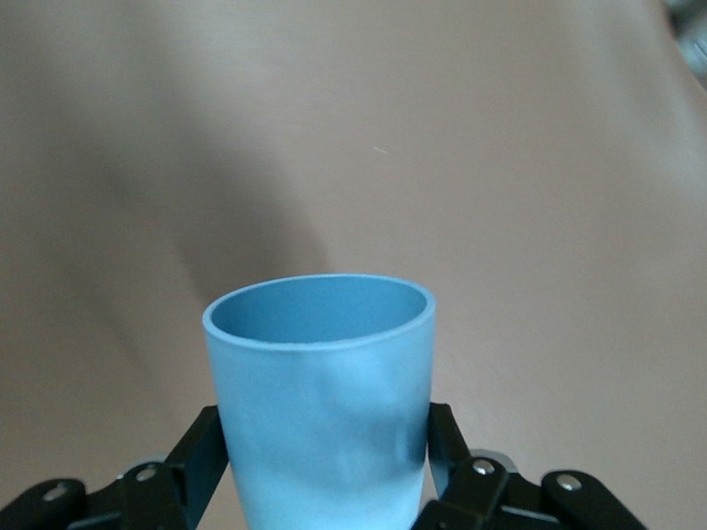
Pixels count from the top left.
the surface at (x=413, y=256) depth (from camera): 33.2 cm
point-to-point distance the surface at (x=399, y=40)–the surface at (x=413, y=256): 17.0 cm
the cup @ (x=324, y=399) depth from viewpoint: 11.2 cm
